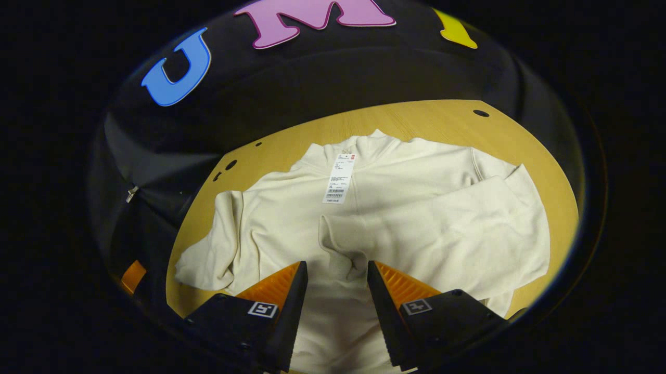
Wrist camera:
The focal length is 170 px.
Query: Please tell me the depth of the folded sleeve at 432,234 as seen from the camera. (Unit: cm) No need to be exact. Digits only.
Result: 17
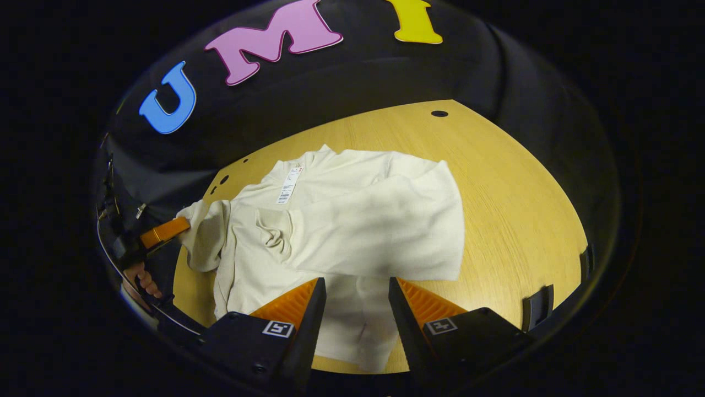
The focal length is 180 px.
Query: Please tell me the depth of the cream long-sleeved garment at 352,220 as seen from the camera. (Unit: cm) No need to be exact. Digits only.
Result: 28
